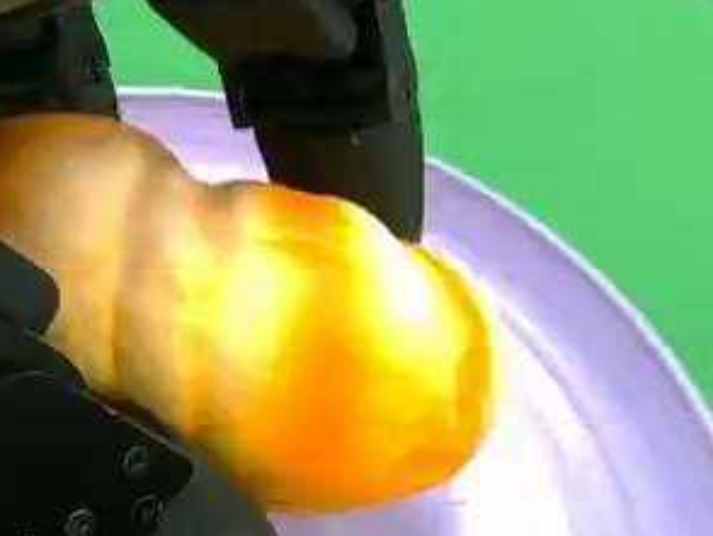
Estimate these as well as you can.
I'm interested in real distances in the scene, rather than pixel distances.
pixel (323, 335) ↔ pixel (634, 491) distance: 12 cm.
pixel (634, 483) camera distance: 22 cm.
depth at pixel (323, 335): 12 cm.
